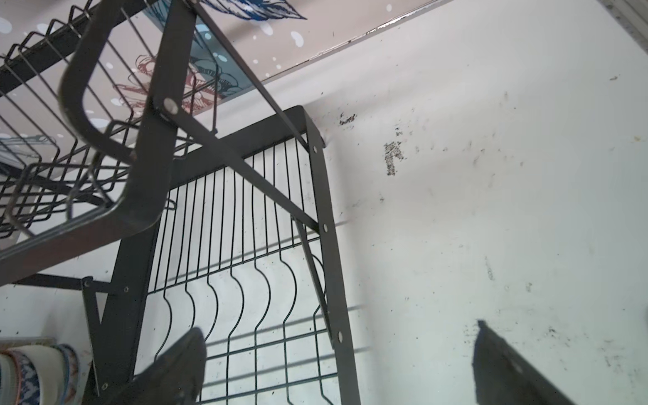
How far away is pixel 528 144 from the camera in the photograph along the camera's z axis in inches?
11.31

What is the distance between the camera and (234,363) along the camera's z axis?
1.098ft

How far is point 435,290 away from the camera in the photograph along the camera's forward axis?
0.280 meters

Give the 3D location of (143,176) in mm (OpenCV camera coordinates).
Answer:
(-72, -10, 117)

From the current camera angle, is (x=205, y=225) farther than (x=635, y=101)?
Yes

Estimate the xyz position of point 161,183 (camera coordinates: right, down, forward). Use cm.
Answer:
(-6.8, -0.8, 12.4)

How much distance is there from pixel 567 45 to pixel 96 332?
2.026 feet

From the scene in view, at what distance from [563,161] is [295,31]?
1.406ft

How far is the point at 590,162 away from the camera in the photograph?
25.9 cm

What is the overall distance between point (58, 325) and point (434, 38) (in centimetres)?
72.5

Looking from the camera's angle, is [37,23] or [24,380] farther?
[37,23]

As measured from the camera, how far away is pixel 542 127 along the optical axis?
0.287 m

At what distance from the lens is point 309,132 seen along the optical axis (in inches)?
13.14

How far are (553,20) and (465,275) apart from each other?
321 millimetres

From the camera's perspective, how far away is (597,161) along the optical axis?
0.842 feet

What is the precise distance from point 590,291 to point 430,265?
130 mm

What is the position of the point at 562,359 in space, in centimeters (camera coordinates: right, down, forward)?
(19.4, 11.9, 22.5)

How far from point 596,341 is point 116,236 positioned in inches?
13.04

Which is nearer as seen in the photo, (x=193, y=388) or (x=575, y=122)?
(x=193, y=388)

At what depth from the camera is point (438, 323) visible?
0.884ft

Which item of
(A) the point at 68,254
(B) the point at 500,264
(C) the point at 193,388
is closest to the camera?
(C) the point at 193,388

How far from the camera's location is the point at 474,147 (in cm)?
31.0

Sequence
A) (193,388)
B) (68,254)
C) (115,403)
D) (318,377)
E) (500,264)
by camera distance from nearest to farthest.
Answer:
(115,403)
(193,388)
(68,254)
(500,264)
(318,377)
